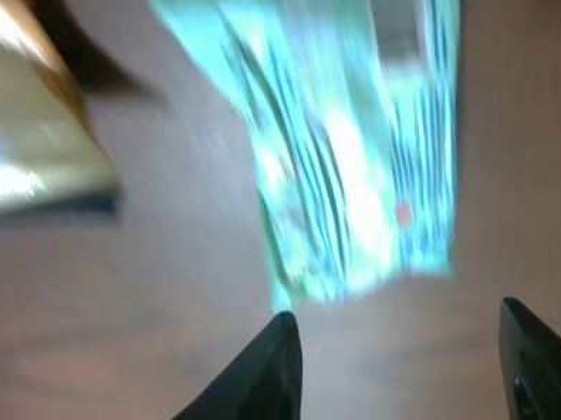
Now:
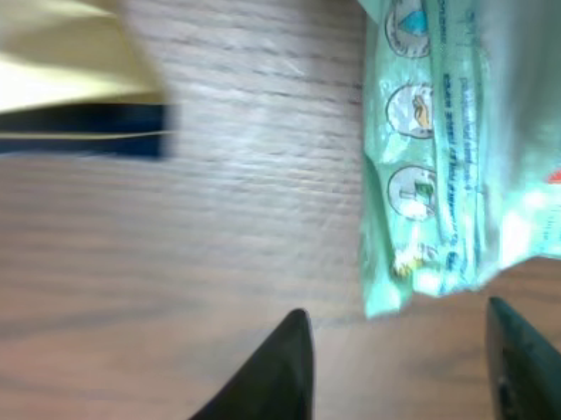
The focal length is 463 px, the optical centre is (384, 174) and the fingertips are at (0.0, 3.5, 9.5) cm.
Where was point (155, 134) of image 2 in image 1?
[111, 196]
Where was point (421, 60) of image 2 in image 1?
[279, 136]
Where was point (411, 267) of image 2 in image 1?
[298, 281]
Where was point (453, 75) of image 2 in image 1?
[300, 151]
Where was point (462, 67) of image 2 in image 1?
[305, 139]
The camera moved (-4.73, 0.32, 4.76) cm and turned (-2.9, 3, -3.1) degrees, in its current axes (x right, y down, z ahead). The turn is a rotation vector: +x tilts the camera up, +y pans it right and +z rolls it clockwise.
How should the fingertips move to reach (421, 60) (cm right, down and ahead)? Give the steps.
Same point in image 1: (279, 136)
Lens distortion: small
Without the rotation = (279, 136) rotated by (2.9, -3, 3.1) degrees = (255, 105)
Disparity in x = 255 - 421 = -166 px
Pixels from centre = 255 - 384 = -129 px
Depth = (focal length × move right - pixels from centre × move ahead) / disparity = (463 × (-4.73) - (-129) × 4.76) / (-166) = (-2189.99 - (-614.04)) / (-166) = -1575.95 / (-166) = 9.5 cm
Right of the camera = (x - centre x) × depth / focal length = (421 - 384) × 9.5 / 463 = 0.8 cm
Down from the camera = (y - centre y) × depth / focal length = (60 - 174) × 9.5 / 463 = -2.3 cm
From the fingertips = (right, down, depth) - fingertips = (0.8, -2.3, 9.5) - (0.0, 3.5, 9.5) = (0.8, -5.8, 0.0) cm
Is that point where the fingertips would close? no
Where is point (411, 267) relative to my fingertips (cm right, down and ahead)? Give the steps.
Same point in image 1: (298, 281)
Lens distortion: small
Without the rotation = (298, 281) rotated by (2.9, -3, 3.1) degrees = (269, 252)
Disparity in x = 269 - 411 = -142 px
Pixels from centre = 269 - 384 = -115 px
Depth = (focal length × move right - pixels from centre × move ahead) / disparity = (463 × (-4.73) - (-115) × 4.76) / (-142) = (-2189.99 - (-547.4)) / (-142) = -1642.59 / (-142) = 11.6 cm
Right of the camera = (x - centre x) × depth / focal length = (411 - 384) × 11.6 / 463 = 0.7 cm
Down from the camera = (y - centre y) × depth / focal length = (267 - 174) × 11.6 / 463 = 2.3 cm
From the fingertips = (right, down, depth) - fingertips = (0.7, 2.3, 11.6) - (0.0, 3.5, 9.5) = (0.7, -1.2, 2.1) cm
Is that point where the fingertips would close? no
